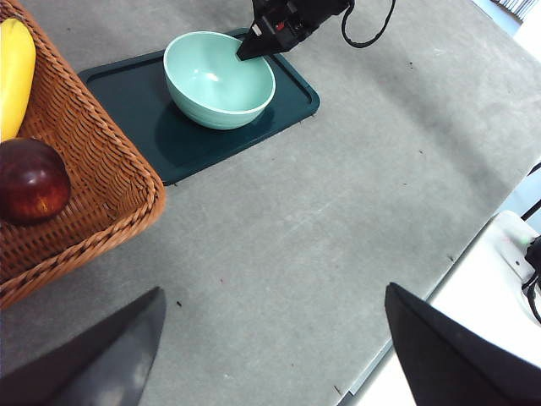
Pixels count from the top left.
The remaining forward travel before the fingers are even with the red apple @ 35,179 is 166 millimetres.
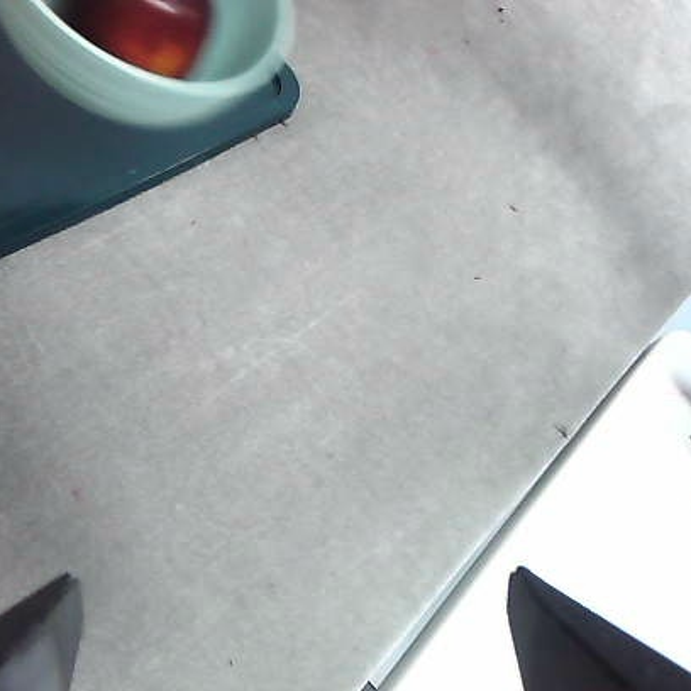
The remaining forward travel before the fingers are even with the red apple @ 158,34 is 319 millimetres.
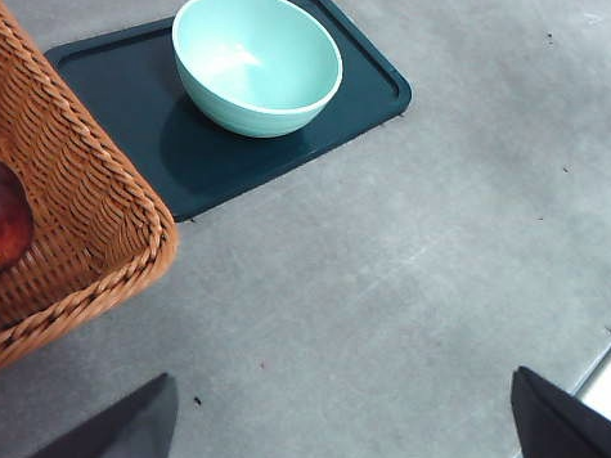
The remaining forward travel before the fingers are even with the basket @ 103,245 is 216 millimetres.
